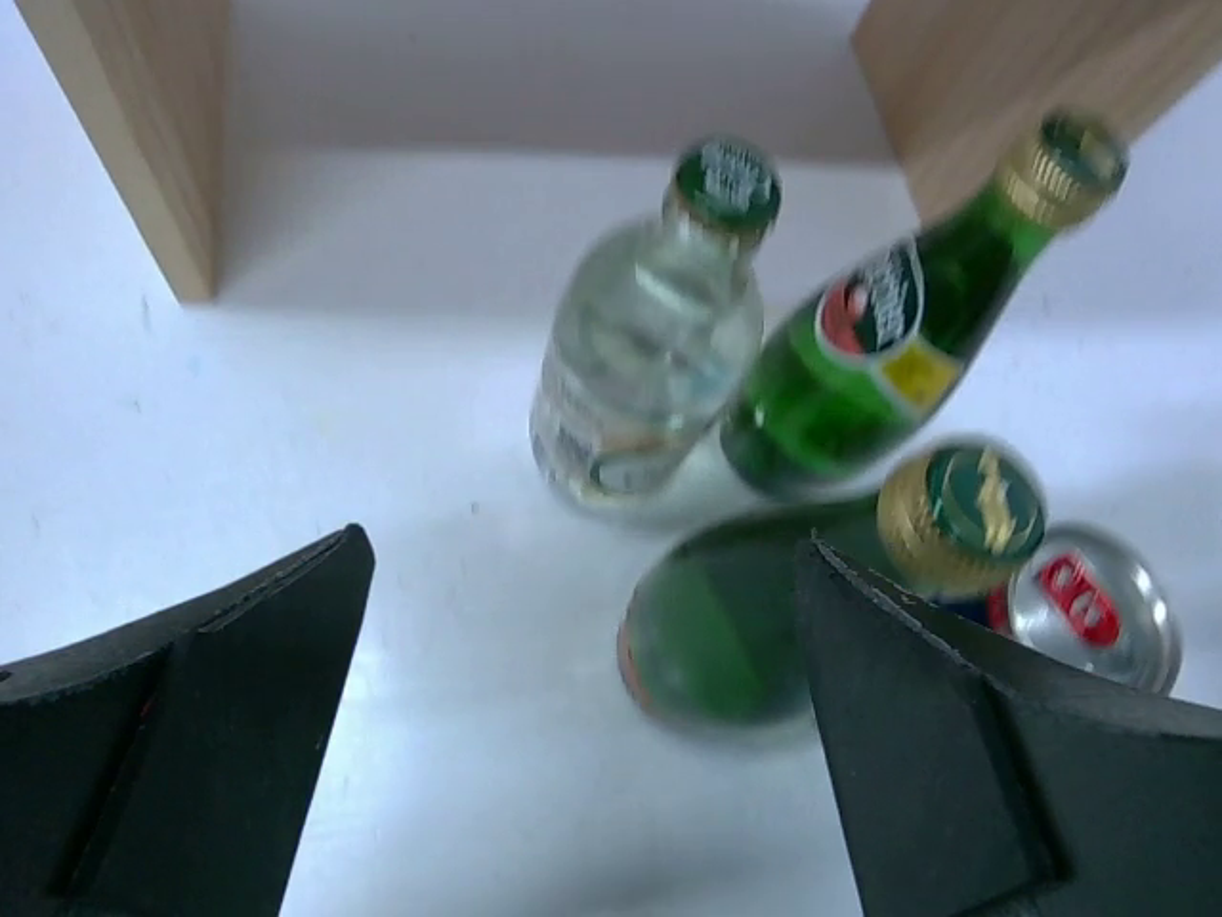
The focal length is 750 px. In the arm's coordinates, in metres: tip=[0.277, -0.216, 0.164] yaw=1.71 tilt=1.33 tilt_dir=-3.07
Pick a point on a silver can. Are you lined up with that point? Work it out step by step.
Silver can: at (1083, 602)
Spot straight below the gripper: (496, 675)
Error right in the image ≈ 0.140 m
Error up in the image ≈ 0.004 m
Image right, in the arm's axes = (cos(yaw), sin(yaw)) = (cos(1.71), sin(1.71)) = (-0.139, 0.990)
Image up, in the arm's axes = (-sin(yaw), cos(yaw)) = (-0.990, -0.139)
Move = error right × image right + error up × image up = 0.140 × (-0.139, 0.990) + 0.004 × (-0.990, -0.139) = (-0.023, 0.138) m
New position = tip + move = (0.277, -0.216) + (-0.023, 0.138) = (0.254, -0.078) m
Distance to move = √((-0.023)² + 0.138²) = 0.140 m
Lined up (within 0.02 m)? 0.140 ≥ 0.02, so no
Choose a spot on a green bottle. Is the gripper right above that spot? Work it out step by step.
Green bottle: at (711, 658)
Spot straight below the gripper: (496, 675)
Error right in the image ≈ 0.045 m
Error up in the image ≈ -0.010 m (as if seen from straight overhead; perspective puts the point's pixel above the landing spot)
Image right, in the arm's axes = (cos(yaw), sin(yaw)) = (cos(1.71), sin(1.71)) = (-0.139, 0.990)
Image up, in the arm's axes = (-sin(yaw), cos(yaw)) = (-0.990, -0.139)
Move = error right × image right + error up × image up = 0.045 × (-0.139, 0.990) + (-0.010) × (-0.990, -0.139) = (0.004, 0.046) m
New position = tip + move = (0.277, -0.216) + (0.004, 0.046) = (0.281, -0.170) m
Distance to move = √(0.004² + 0.046²) = 0.046 m
Lined up (within 0.02 m)? 0.046 ≥ 0.02, so no
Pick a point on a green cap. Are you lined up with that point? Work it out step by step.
Green cap: at (728, 186)
Spot straight below the gripper: (496, 675)
Error right in the image ≈ 0.030 m
Error up in the image ≈ 0.088 m
Image right, in the arm's axes = (cos(yaw), sin(yaw)) = (cos(1.71), sin(1.71)) = (-0.139, 0.990)
Image up, in the arm's axes = (-sin(yaw), cos(yaw)) = (-0.990, -0.139)
Move = error right × image right + error up × image up = 0.030 × (-0.139, 0.990) + 0.088 × (-0.990, -0.139) = (-0.091, 0.017) m
New position = tip + move = (0.277, -0.216) + (-0.091, 0.017) = (0.186, -0.199) m
Distance to move = √((-0.091)² + 0.017²) = 0.093 m
Lined up (within 0.02 m)? 0.093 ≥ 0.02, so no
